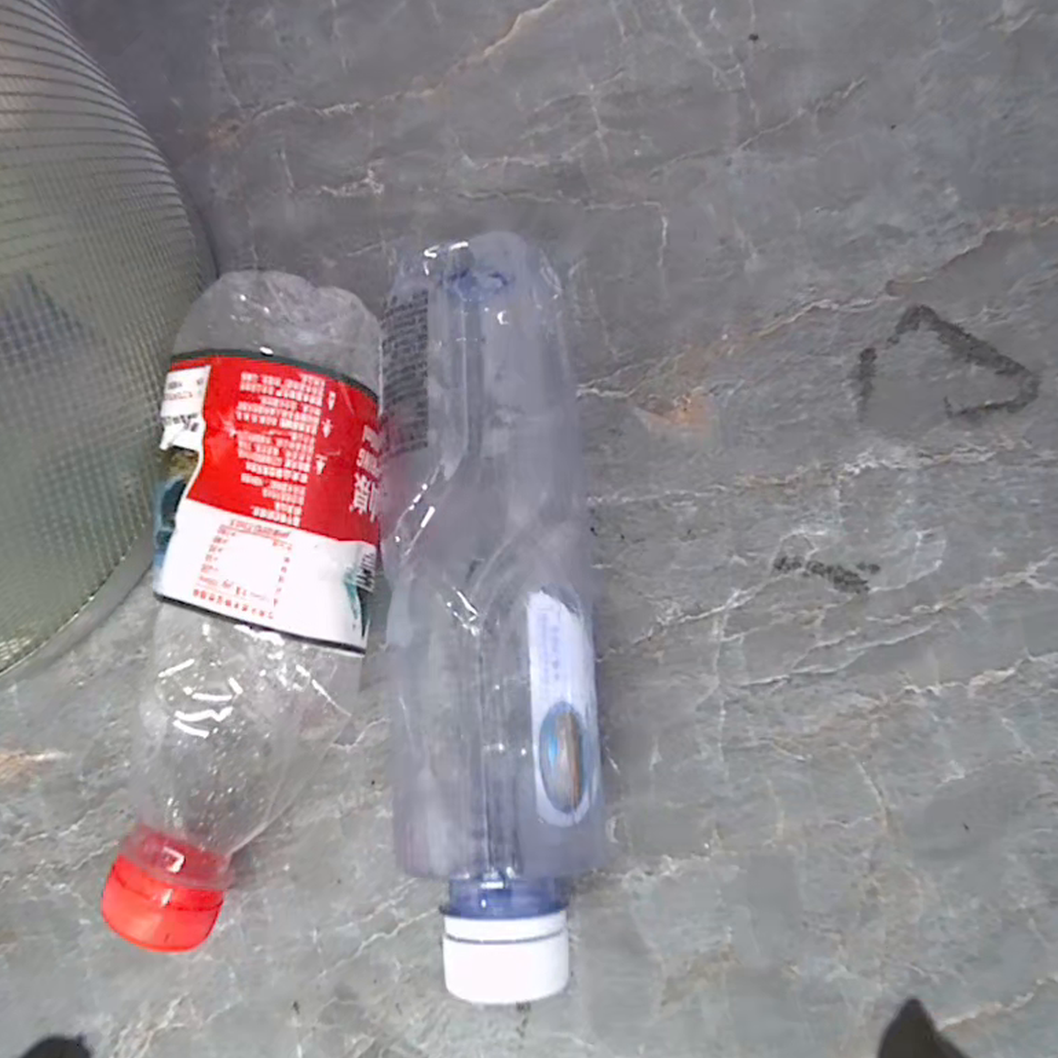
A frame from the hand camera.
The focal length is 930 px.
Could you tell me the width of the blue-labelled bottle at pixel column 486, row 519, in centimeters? 5 centimeters
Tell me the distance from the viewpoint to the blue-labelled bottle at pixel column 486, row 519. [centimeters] 23 centimeters
